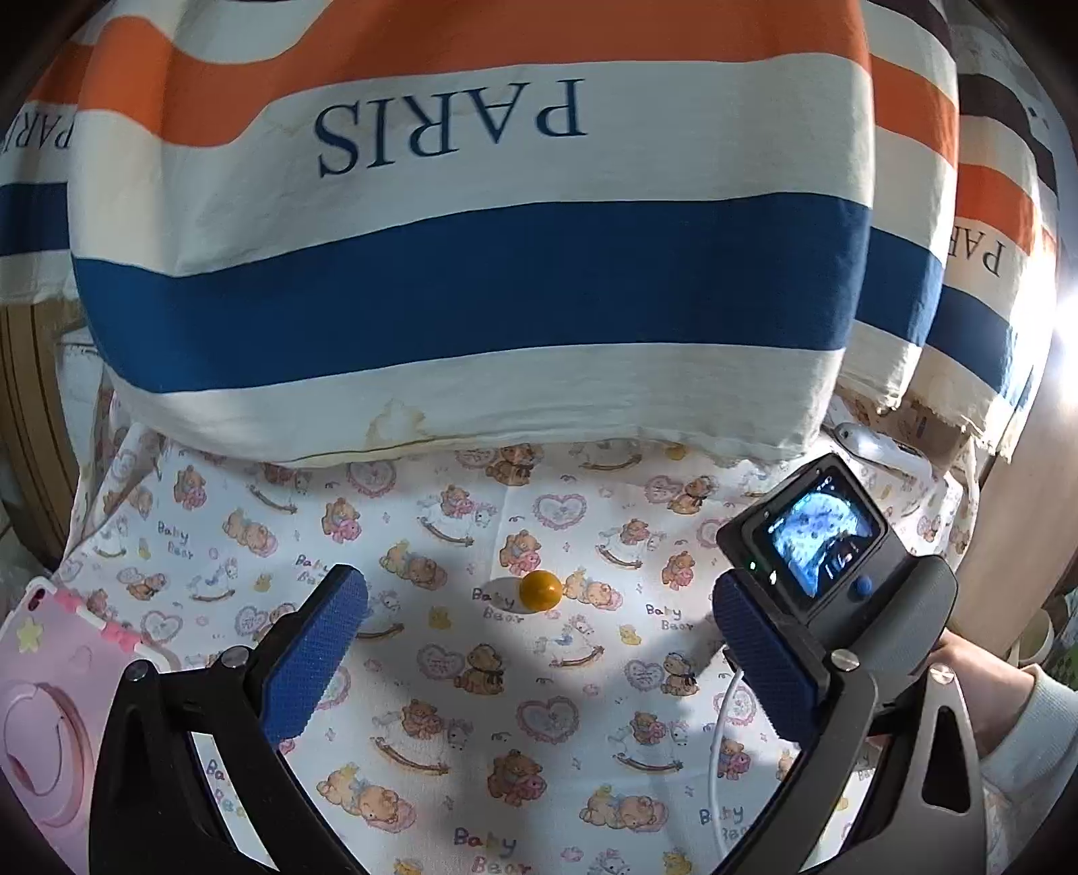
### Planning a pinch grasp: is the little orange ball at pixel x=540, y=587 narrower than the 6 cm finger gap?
Yes

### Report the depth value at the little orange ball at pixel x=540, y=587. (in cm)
26.6 cm

